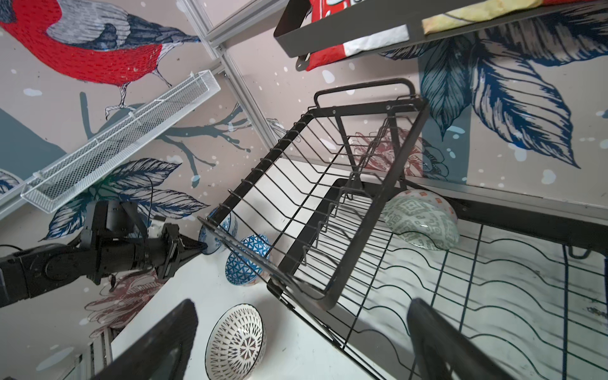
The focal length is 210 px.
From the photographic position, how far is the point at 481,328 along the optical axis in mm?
278

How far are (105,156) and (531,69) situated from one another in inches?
32.54

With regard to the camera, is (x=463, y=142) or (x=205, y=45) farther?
(x=205, y=45)

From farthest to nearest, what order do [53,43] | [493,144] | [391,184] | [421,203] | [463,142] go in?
[53,43], [463,142], [493,144], [421,203], [391,184]

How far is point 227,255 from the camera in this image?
1.963 ft

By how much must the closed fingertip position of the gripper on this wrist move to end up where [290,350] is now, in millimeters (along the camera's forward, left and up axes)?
(279, 20, -218)

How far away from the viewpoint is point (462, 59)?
0.341 meters

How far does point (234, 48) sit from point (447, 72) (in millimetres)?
569

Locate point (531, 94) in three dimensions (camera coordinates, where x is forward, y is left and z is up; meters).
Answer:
(0.318, -0.341, 0.130)

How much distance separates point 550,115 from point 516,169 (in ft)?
0.339

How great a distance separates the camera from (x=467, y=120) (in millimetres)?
393

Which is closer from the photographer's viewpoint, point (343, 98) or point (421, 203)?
point (421, 203)

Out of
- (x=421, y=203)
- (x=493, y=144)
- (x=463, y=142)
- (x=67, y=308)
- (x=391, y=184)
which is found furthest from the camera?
(x=67, y=308)

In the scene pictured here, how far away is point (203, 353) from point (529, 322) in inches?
21.32

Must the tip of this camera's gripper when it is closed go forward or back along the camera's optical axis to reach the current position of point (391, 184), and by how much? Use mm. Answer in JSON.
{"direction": "forward", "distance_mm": 117}

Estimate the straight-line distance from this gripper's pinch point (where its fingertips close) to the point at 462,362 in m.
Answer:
0.058

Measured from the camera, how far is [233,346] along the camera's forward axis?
1.302ft

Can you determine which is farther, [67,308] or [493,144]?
[67,308]

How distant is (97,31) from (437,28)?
0.694 metres

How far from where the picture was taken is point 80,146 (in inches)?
19.95

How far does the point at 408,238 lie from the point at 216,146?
633mm

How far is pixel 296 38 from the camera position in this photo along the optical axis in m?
0.292

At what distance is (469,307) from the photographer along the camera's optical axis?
295mm

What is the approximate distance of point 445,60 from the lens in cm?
35.7

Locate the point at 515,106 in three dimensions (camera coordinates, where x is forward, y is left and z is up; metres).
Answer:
(0.339, -0.338, 0.120)

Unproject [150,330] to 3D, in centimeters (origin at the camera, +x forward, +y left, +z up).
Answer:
(7.4, 5.3, -4.7)

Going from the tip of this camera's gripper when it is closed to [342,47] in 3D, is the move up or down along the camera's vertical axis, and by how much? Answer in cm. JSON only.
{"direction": "up", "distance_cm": 21.8}
